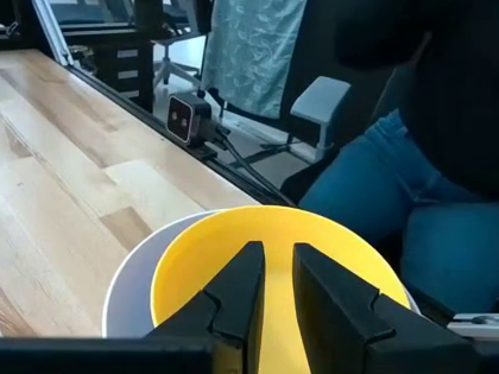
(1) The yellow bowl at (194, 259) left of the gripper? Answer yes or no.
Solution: yes
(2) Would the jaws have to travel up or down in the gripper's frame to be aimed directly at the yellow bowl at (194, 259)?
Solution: down
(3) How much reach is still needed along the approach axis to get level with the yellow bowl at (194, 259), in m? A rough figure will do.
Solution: 0.09 m
